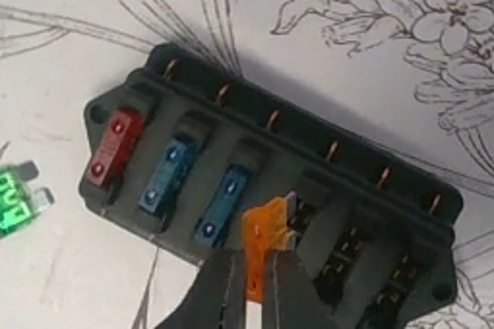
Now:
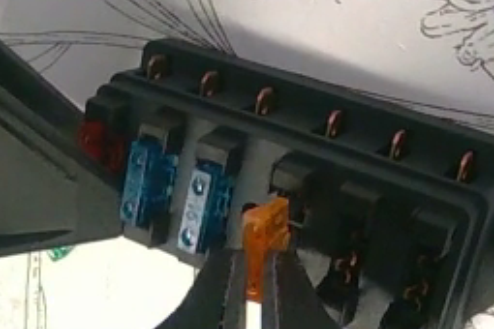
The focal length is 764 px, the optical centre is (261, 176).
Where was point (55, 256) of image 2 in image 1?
[0, 231]
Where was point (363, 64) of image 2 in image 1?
[359, 111]
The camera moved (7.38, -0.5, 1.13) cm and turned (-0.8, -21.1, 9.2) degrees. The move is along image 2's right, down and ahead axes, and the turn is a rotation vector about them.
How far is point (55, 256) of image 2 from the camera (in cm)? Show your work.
Match in image 1: (0, 231)
Lens distortion: small
Corrected for the turn = (0, 231) rotated by (0.8, 21.1, -9.2) degrees = (300, 235)
Shift in x = 300 - 55 = 245 px
Pixels from centre = 300 - 261 = 39 px
Depth = (focal length · move right - pixels from centre · move ahead) / shift = (764 · 7.38 - 39 · 1.13) / 245 = (5638.32 - 44.07) / 245 = 5594.25 / 245 = 22.8 cm
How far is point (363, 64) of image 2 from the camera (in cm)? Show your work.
Match in image 1: (359, 111)
Lens distortion: small
Corrected for the turn = (359, 111) rotated by (0.8, 21.1, -9.2) degrees = (658, 50)
Shift in x = 658 - 363 = 295 px
Pixels from centre = 658 - 261 = 397 px
Depth = (focal length · move right - pixels from centre · move ahead) / shift = (764 · 7.38 - 397 · 1.13) / 295 = (5638.32 - 448.61) / 295 = 5189.71 / 295 = 17.6 cm
